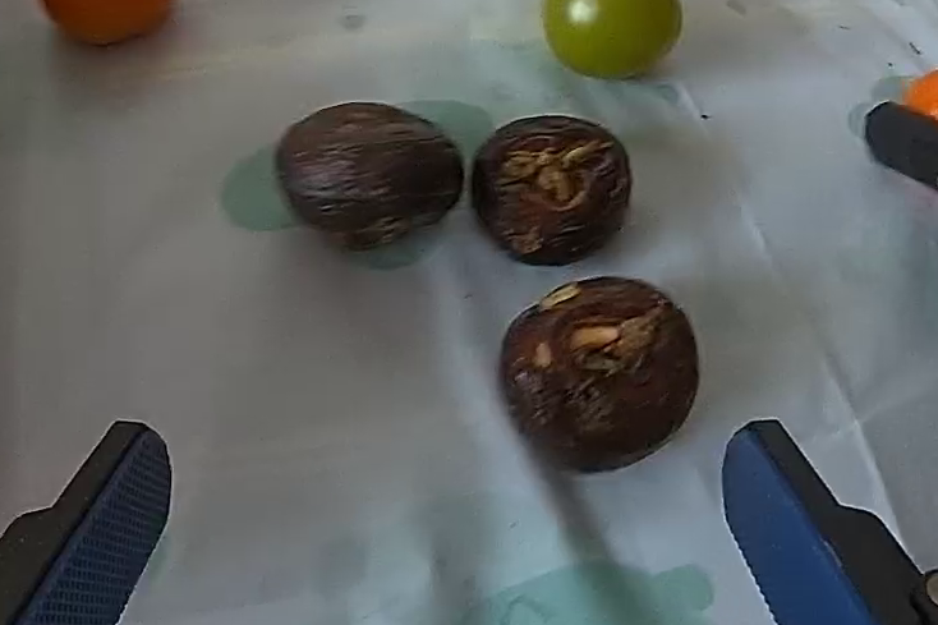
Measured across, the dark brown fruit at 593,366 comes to 4.0 cm.
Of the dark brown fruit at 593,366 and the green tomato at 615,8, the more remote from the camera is the green tomato.
